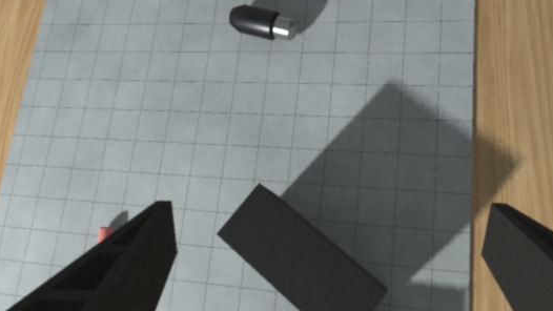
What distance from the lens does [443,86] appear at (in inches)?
10.49

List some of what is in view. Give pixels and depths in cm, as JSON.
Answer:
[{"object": "block", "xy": [303, 265], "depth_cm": 21.5}, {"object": "plug", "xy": [262, 23], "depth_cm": 28.7}]

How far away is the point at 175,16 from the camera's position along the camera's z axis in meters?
0.325

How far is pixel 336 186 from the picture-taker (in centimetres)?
26.7

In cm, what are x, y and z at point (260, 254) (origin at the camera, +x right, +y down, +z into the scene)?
(-0.8, 4.9, 22.1)

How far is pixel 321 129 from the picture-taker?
278mm

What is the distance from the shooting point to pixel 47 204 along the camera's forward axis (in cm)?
31.2

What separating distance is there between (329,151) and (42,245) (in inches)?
7.91

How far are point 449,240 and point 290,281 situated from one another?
96 mm

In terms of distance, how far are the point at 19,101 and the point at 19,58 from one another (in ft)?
0.117

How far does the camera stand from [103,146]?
1.027 ft

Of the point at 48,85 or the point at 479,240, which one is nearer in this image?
the point at 479,240

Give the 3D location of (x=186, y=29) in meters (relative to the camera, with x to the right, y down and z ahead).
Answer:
(-0.063, -0.088, 0.320)

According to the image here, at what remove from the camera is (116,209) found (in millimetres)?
299

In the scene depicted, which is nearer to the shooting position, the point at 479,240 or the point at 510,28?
the point at 479,240

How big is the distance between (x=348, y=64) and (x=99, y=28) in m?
0.188

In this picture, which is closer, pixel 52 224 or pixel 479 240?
pixel 479 240

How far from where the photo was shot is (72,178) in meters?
0.313
